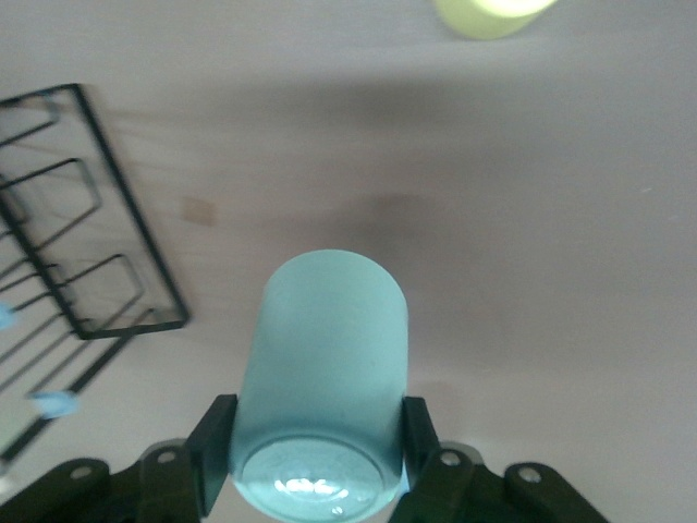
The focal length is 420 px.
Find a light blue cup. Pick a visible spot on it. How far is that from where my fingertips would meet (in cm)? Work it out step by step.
Where the fingertips would meet: pixel (323, 416), depth ≈ 16.4 cm
Light blue cup: pixel (316, 451), depth ≈ 12.1 cm
Forward = object depth - fingertip depth = 12.1 - 16.4 = -4.3 cm
Right of the fingertips ≈ 0.1 cm
Down from the fingertips ≈ -0.5 cm
Straight-line distance = √(forward² + right² + down²) = √((-4.3)² + 0.1² + (-0.5)²) = 4.3 cm
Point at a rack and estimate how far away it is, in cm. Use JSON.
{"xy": [88, 286], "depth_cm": 41.0}
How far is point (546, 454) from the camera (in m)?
0.443
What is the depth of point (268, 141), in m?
0.324
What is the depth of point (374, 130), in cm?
31.1
